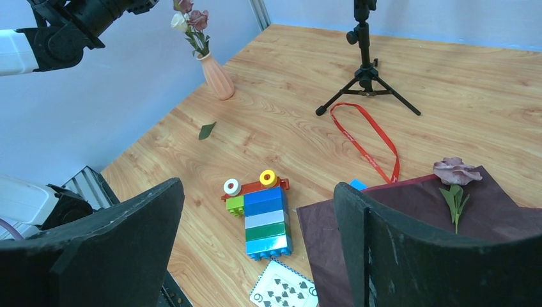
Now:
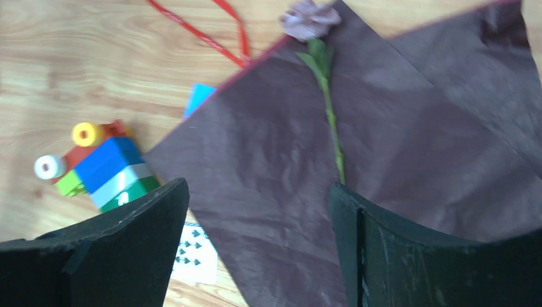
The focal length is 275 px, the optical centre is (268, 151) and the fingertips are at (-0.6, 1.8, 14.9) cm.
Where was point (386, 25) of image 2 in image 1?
[521, 199]
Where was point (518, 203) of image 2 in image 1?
out of view
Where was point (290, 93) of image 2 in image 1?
[423, 213]
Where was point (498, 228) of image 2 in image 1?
out of view
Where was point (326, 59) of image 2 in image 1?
[461, 202]
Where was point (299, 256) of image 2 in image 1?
out of view
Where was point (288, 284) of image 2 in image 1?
out of view
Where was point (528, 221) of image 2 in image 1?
out of view
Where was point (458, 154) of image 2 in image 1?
out of view
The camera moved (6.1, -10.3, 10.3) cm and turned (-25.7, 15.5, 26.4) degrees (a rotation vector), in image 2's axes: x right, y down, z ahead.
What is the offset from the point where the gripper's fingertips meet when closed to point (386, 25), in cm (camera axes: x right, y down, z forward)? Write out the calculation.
In image 1: (521, 199)
Lens distortion: small
With the camera's turn undone = (521, 199) rotated by (25.7, -15.5, -26.4) degrees = (397, -15)
Shift in y = -15 - 25 = -40 px
Pixels from centre = -15 - 151 = -166 px
Depth = (focal length * move down - pixels from centre * move ahead) / shift = (275 * (-10.3) - (-166) * 10.3) / (-40) = (-2832.5 - (-1709.8)) / (-40) = -1122.7 / (-40) = 28.1 cm
Right of the camera ~ 12.2 cm
Down from the camera ~ -13.0 cm
From the fingertips = (right, down, depth) - fingertips = (12.2, -13.0, 28.1) - (-0.6, 1.8, 14.9) = (12.8, -14.8, 13.2) cm
Would closing now pinch that exact spot? no
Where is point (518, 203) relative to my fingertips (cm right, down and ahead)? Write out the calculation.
In image 1: out of view, so can't triangulate
Estimated depth ~ 21.7 cm
Right of the camera ~ 20.0 cm
Down from the camera ~ 4.1 cm
From the fingertips = (right, down, depth) - fingertips = (20.0, 4.1, 21.7) - (-0.6, 1.8, 14.9) = (20.6, 2.3, 6.8) cm
Would closing now pinch that exact spot? no
